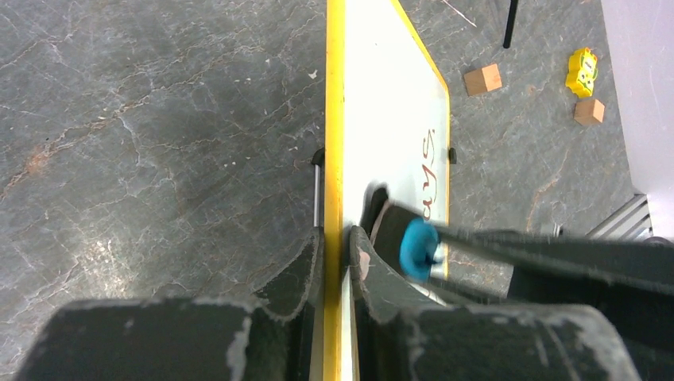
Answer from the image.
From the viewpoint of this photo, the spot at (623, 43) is 0.624 m away.
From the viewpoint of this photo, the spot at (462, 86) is 0.439 m away.
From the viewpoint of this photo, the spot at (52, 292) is 0.242 m away.
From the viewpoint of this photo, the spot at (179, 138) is 0.281 m away.
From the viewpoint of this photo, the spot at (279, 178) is 0.322 m away.
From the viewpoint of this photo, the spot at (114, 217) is 0.259 m away.
